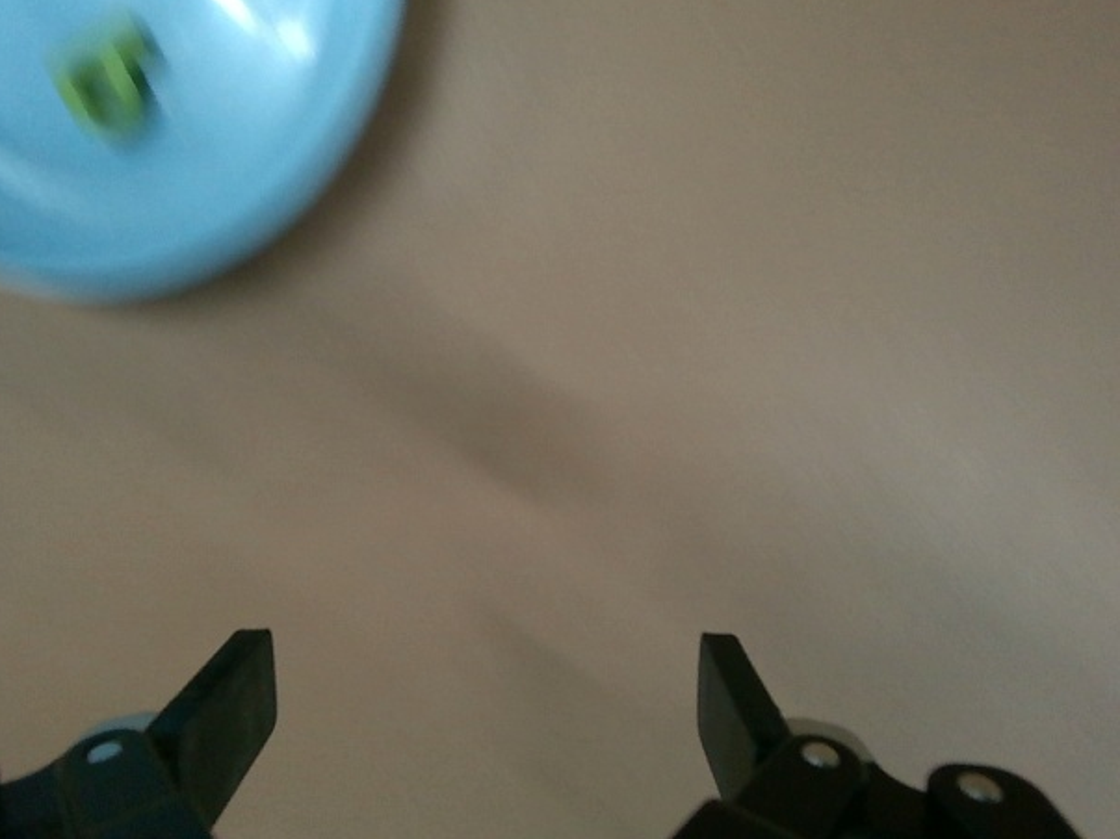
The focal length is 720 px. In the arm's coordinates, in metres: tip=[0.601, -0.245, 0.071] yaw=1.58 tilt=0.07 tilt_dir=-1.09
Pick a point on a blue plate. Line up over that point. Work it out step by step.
Blue plate: at (56, 203)
Spot straight below the gripper: (515, 561)
Offset right in the picture ≈ -0.138 m
Offset up in the picture ≈ 0.119 m
Picture right, in the arm's axes = (cos(yaw), sin(yaw)) = (cos(1.58), sin(1.58)) = (-0.009, 1.000)
Picture up, in the arm's axes = (-sin(yaw), cos(yaw)) = (-1.000, -0.009)
Move = offset right * picture right + offset up * picture up = -0.138 * (-0.009, 1.000) + 0.119 * (-1.000, -0.009) = (-0.118, -0.139) m
New position = tip + move = (0.601, -0.245) + (-0.118, -0.139) = (0.483, -0.384) m
Length of the move = sqrt((-0.118)^2 + (-0.139)^2) = 0.182 m
Lined up before the move (within 0.02 m)? 0.182 >= 0.02, so no
